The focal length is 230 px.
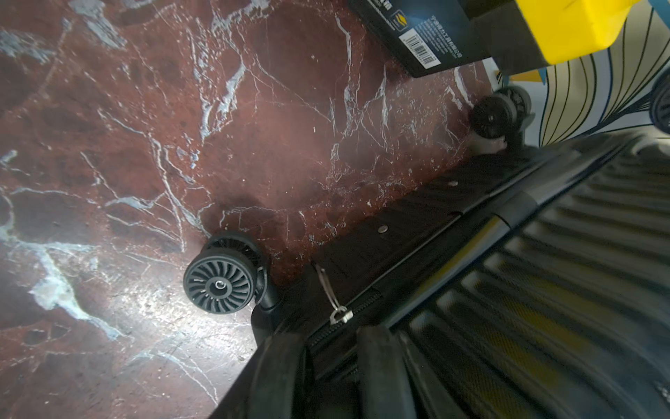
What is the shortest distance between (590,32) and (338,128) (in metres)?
0.177

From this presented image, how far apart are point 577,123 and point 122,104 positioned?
20.64 inches

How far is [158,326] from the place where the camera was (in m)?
0.207

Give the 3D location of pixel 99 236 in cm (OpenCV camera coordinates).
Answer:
(-17.8, 1.9, 17.7)

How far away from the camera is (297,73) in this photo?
213 millimetres

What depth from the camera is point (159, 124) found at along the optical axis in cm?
17.9

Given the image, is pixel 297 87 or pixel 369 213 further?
pixel 369 213

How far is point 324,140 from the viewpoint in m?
0.237

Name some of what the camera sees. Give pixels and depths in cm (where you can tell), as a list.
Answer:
- zip track [362,302]
- suitcase wheel [219,284]: 17.6 cm

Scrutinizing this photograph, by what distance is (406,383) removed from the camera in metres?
0.065

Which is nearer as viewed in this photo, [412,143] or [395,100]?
[395,100]

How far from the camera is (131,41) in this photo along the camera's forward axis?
0.163 m

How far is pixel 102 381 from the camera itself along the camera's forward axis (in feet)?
0.646

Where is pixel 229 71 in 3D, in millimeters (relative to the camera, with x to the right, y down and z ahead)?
(-85, -105, 191)

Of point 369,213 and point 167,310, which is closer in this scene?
point 167,310

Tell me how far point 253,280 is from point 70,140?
6.03 inches

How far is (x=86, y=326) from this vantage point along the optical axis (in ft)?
0.606

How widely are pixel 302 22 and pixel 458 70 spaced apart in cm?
20.4
